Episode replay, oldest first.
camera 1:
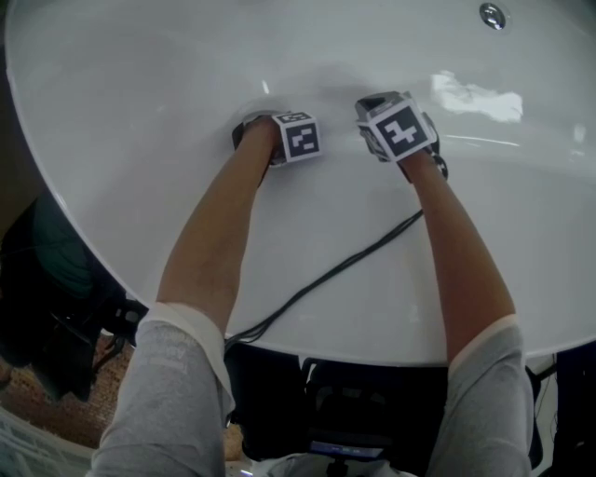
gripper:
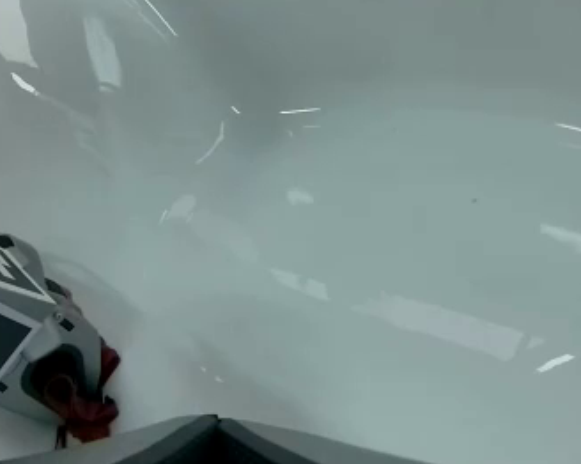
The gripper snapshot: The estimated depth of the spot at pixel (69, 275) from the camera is 0.207 m.
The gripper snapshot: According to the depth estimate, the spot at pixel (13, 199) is 0.185 m from the camera.
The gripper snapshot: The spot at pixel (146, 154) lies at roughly 0.268 m from the camera.
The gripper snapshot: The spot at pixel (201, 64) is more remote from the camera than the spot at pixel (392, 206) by 0.067 m.
